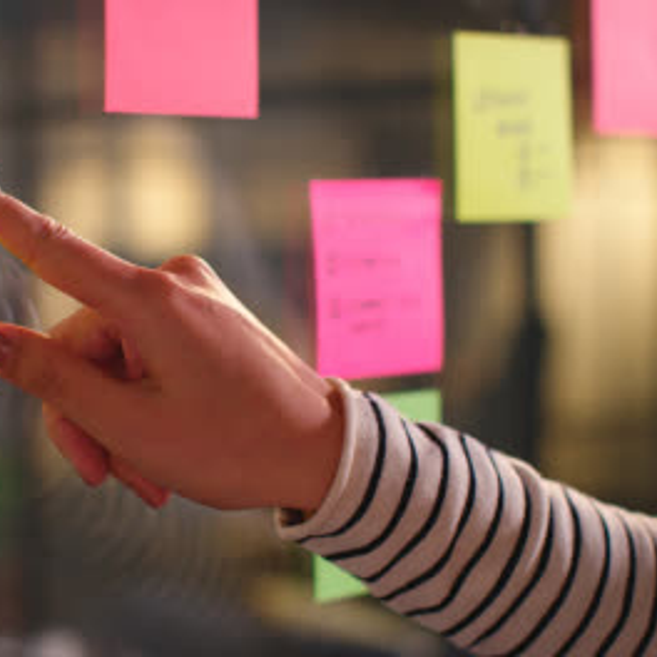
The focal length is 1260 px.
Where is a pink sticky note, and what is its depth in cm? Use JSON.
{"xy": [377, 277], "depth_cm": 50.0}
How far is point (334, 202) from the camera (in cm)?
48.9
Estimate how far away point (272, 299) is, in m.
0.478
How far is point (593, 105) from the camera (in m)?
0.560
